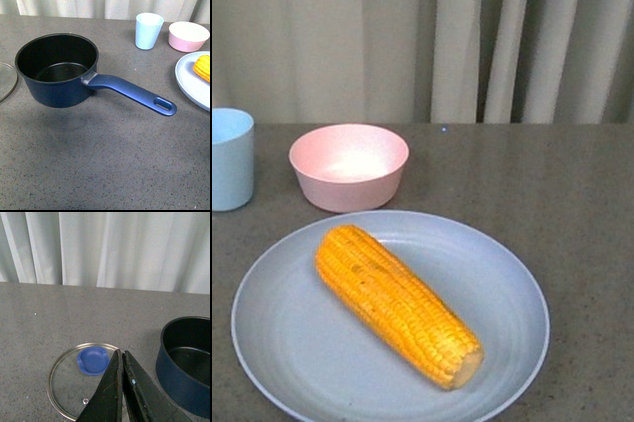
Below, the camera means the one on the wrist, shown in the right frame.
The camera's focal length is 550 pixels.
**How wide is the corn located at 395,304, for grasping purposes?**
0.047 meters

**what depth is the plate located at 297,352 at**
0.388 meters

